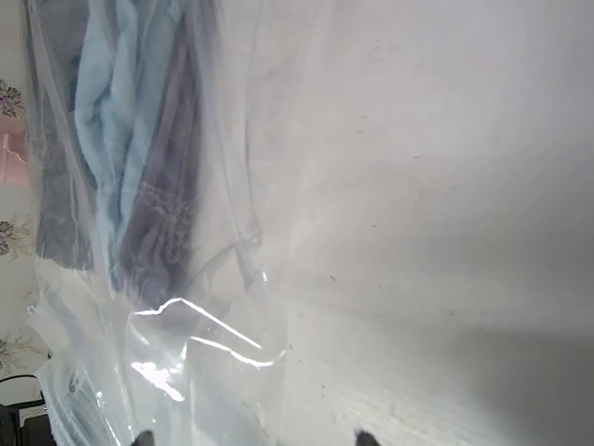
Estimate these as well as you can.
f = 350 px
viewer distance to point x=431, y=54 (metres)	0.129
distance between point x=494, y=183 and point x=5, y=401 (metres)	0.847
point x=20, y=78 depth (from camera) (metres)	0.602
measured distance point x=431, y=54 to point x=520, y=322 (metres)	0.084
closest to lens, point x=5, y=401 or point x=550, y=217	point x=550, y=217
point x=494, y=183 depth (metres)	0.114
